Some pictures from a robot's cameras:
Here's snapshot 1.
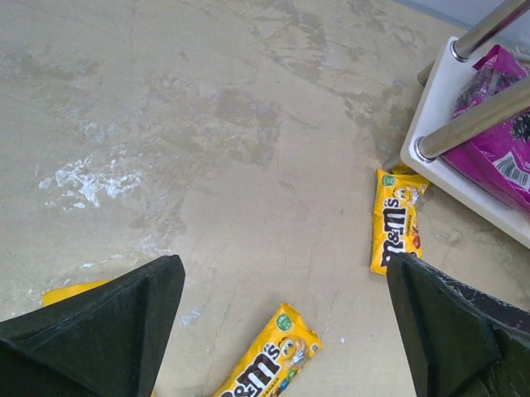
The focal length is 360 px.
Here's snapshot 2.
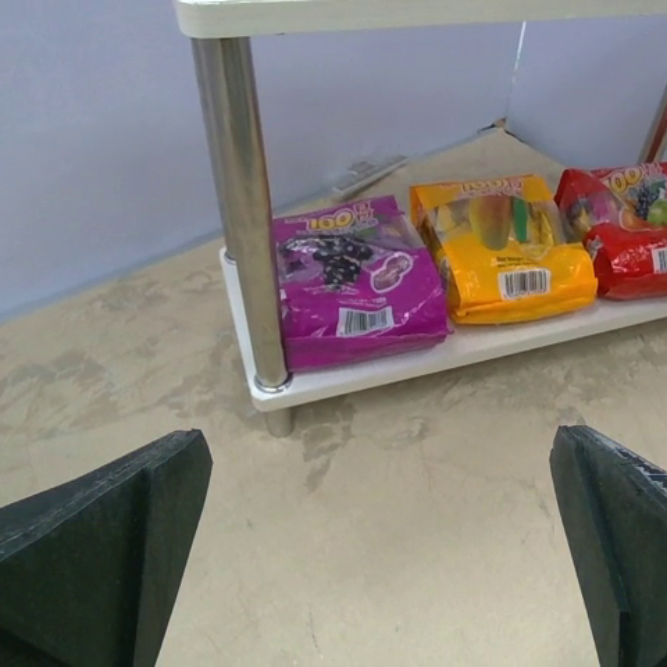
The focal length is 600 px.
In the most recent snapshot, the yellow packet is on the right.
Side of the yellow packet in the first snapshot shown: right.
